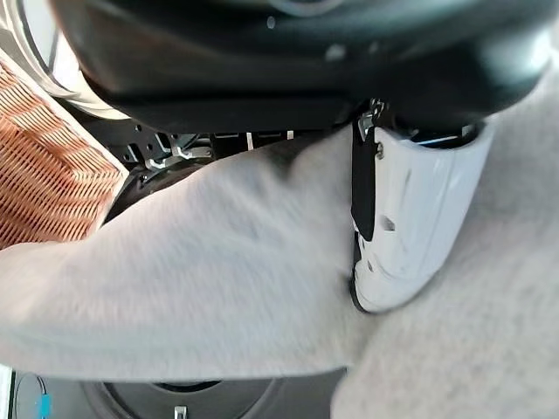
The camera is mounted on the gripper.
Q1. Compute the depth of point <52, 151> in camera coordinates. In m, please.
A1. approximately 0.402 meters

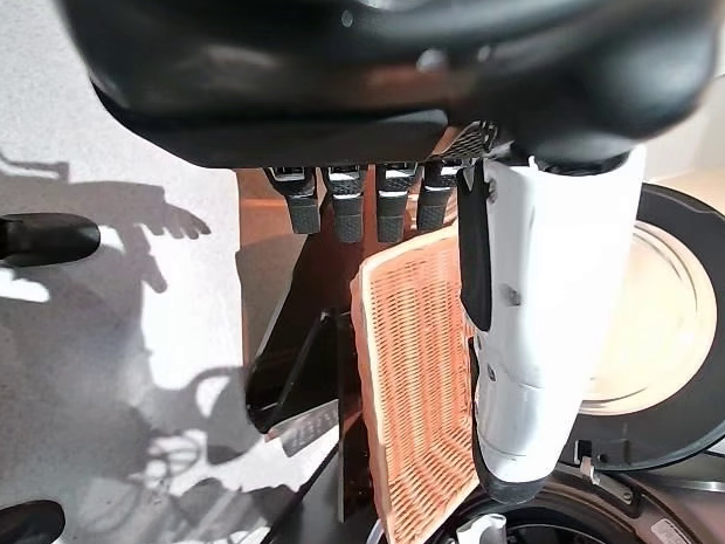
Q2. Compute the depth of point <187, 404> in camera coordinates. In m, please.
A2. approximately 0.635 meters

